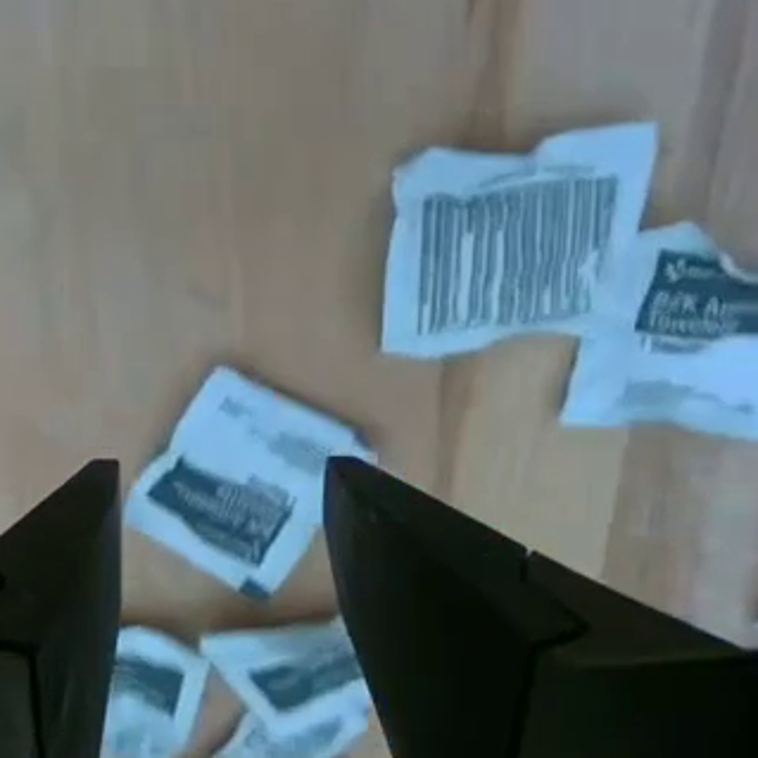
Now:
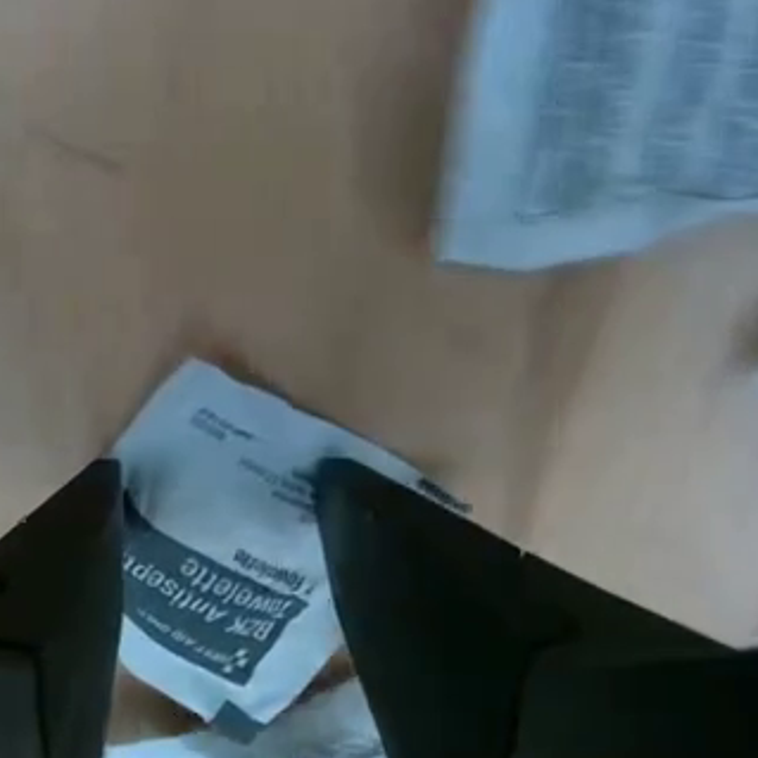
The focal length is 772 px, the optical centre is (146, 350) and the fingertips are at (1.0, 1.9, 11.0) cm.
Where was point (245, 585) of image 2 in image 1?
[256, 500]
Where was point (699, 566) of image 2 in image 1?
[561, 515]
